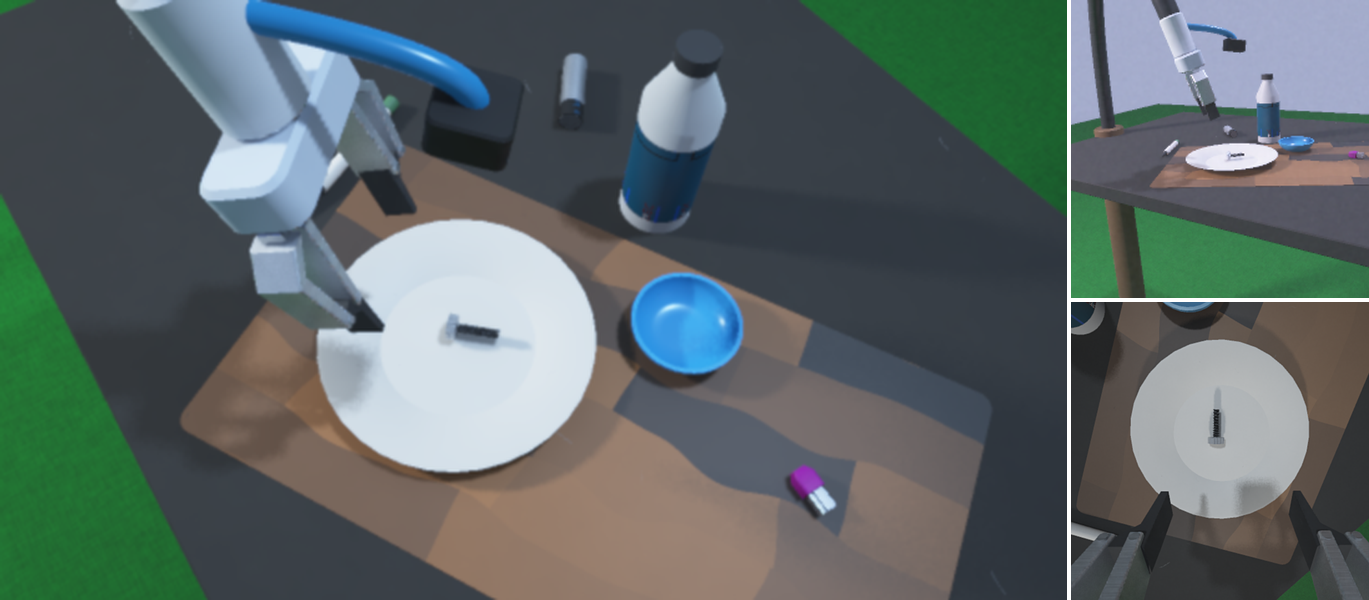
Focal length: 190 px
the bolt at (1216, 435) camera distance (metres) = 0.217
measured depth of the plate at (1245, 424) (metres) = 0.228
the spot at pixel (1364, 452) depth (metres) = 0.237
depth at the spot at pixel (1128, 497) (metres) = 0.246
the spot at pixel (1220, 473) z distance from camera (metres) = 0.237
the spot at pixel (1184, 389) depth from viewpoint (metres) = 0.219
